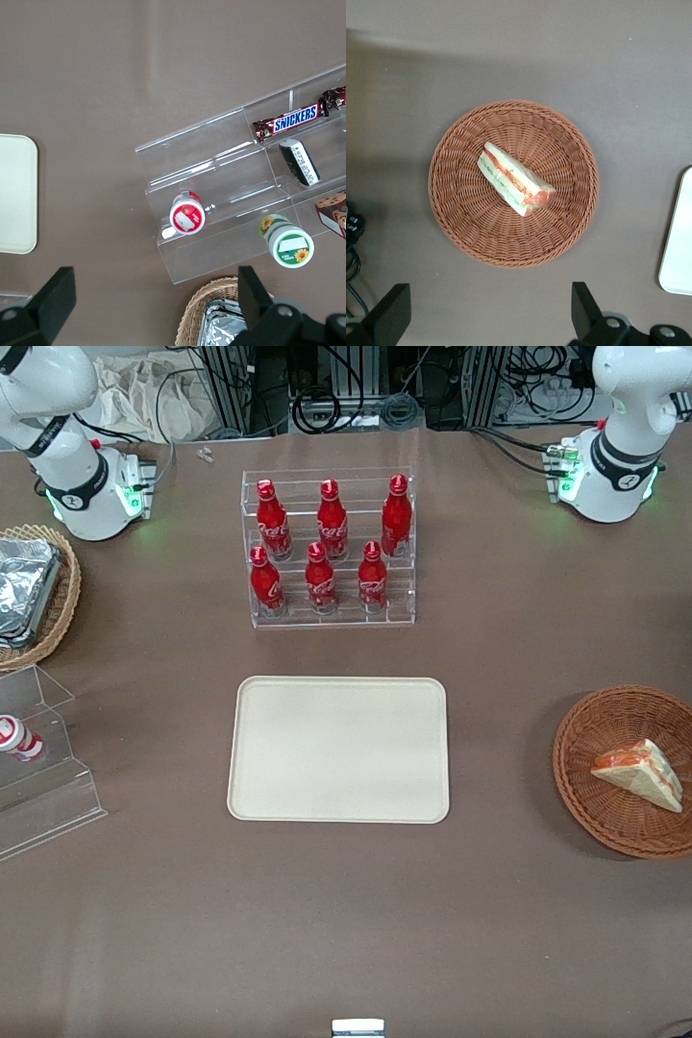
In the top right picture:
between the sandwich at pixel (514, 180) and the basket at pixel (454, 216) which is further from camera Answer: the basket
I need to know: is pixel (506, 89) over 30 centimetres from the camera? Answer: yep
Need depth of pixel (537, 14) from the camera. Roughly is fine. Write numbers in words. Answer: fifty centimetres
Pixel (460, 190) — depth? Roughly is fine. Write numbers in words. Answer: fifty-three centimetres
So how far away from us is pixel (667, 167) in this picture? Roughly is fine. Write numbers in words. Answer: fifty-three centimetres
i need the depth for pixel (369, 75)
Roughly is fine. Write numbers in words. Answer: fifty-two centimetres
